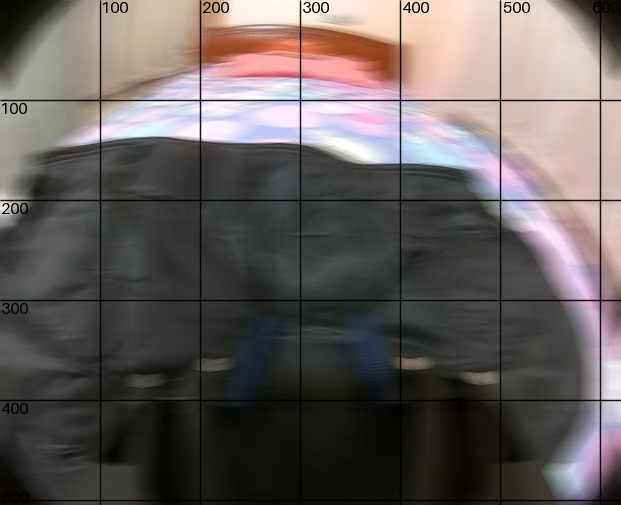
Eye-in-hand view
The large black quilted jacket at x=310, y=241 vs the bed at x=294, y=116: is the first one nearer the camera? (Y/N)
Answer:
Y.
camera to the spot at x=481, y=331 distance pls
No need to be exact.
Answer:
Approx. 12 cm.
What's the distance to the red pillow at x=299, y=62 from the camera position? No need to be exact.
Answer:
Approx. 94 cm.
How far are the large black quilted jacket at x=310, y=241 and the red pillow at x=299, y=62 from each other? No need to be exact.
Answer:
Approx. 132 cm.
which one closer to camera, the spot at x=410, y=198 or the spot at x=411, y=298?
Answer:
The spot at x=411, y=298.
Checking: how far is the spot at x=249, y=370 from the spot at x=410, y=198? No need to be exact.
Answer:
Approx. 17 cm.
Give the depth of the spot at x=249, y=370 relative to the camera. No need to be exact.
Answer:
Approx. 7 cm.
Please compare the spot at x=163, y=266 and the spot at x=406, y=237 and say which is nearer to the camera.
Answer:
The spot at x=163, y=266.
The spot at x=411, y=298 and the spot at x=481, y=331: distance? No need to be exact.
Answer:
Approx. 6 cm.
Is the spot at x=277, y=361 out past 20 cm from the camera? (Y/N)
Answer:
N.
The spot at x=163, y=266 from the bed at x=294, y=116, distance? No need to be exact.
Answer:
Approx. 43 cm.
